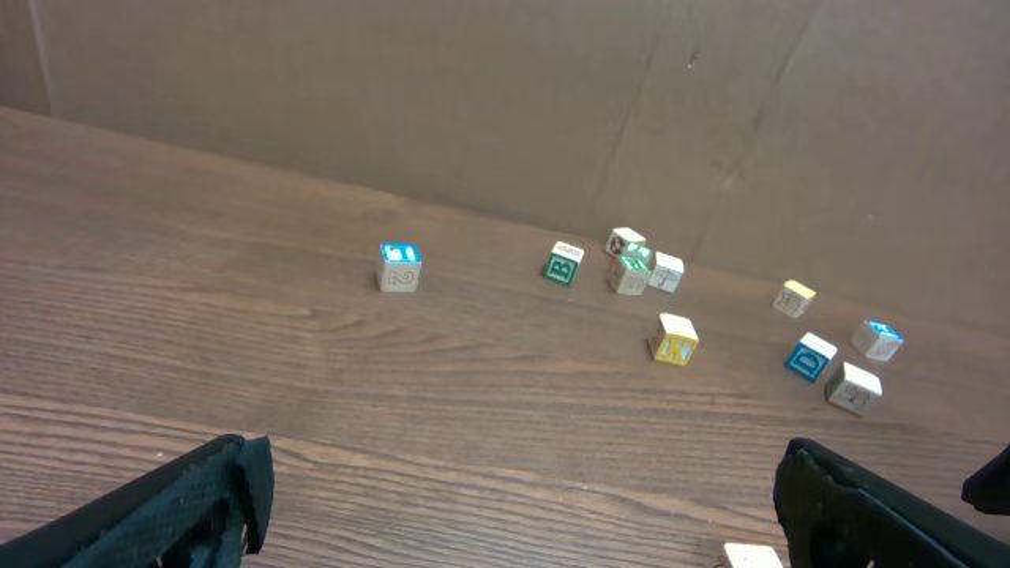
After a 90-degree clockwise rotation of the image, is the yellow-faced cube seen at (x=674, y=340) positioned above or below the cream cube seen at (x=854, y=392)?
Above.
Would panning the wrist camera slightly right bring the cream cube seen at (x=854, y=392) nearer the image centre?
Yes.
